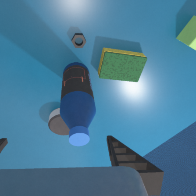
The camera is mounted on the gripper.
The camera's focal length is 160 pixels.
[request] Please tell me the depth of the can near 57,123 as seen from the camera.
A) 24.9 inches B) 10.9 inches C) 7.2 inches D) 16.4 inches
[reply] D) 16.4 inches
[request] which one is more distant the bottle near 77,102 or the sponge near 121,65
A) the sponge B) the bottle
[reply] A) the sponge
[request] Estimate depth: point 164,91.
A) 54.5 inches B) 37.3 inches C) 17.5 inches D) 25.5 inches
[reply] C) 17.5 inches
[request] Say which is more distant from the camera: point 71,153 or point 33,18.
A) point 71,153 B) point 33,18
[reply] A) point 71,153
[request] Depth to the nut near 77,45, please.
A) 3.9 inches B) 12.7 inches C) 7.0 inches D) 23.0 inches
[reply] B) 12.7 inches
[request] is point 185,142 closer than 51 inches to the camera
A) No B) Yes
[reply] A) No
